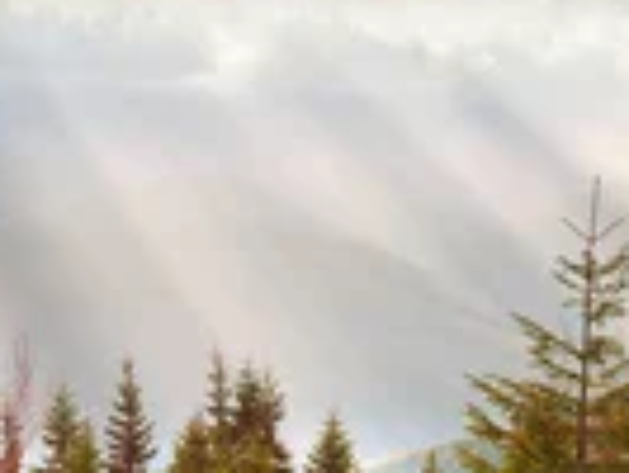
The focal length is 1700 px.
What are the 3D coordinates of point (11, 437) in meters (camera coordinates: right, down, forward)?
(-9.04, 6.04, 50.27)

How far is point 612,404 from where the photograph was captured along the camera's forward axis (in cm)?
2782

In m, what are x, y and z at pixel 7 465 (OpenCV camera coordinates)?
(-8.95, 6.73, 48.99)

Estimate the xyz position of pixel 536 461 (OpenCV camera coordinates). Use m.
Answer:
(3.40, 3.54, 27.66)

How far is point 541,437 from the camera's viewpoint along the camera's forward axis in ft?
91.3

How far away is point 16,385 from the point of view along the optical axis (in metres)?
52.6

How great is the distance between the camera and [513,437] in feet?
90.8

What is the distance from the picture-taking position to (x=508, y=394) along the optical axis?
93.0ft

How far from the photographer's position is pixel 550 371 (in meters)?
27.8

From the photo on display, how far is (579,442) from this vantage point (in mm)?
27698

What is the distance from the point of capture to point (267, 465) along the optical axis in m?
70.8

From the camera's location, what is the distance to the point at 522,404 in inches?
1103
